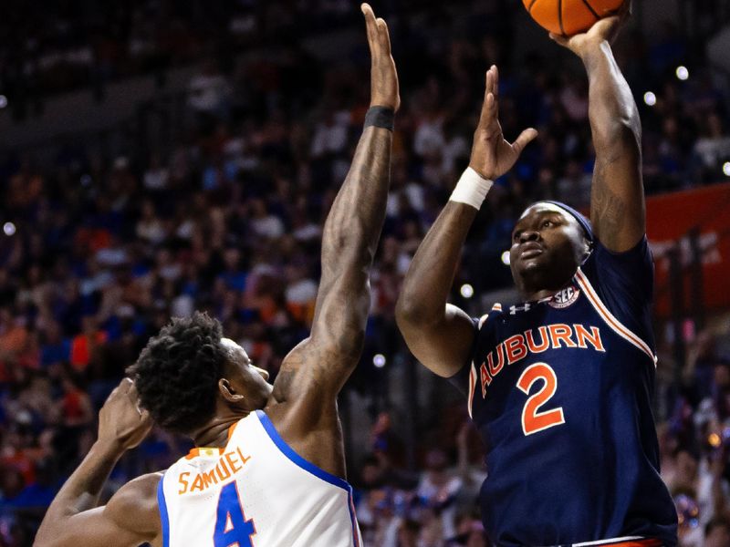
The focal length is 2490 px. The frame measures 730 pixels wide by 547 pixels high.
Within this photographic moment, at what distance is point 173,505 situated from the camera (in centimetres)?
682

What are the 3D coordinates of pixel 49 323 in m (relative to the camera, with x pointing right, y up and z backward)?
(-3.29, -0.52, -26.00)

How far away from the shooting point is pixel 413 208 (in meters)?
23.0

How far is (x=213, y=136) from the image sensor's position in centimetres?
3069

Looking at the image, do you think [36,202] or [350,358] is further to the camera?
[36,202]

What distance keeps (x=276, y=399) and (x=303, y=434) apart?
0.28 meters

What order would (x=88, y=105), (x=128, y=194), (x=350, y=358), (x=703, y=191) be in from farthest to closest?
(x=88, y=105), (x=128, y=194), (x=703, y=191), (x=350, y=358)

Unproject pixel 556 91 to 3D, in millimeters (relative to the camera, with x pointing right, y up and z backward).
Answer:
(1844, 1756, -24062)

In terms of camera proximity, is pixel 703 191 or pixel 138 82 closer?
pixel 703 191

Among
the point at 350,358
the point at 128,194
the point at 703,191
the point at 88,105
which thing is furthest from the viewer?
the point at 88,105

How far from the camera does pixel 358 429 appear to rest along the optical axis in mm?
19172

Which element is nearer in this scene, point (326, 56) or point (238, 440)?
point (238, 440)

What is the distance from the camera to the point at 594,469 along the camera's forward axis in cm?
681

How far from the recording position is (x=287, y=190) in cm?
2656

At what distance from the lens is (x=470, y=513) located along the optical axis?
1645 cm

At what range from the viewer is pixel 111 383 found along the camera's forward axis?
23.1 m

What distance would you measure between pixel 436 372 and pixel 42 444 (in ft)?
47.5

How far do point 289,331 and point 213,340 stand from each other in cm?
1426

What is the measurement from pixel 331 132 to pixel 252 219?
2083 mm

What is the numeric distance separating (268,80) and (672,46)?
802 cm

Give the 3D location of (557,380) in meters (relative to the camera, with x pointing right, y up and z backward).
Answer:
(0.55, -0.31, -7.12)

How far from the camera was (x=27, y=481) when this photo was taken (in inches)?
846

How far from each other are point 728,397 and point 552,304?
27.5ft
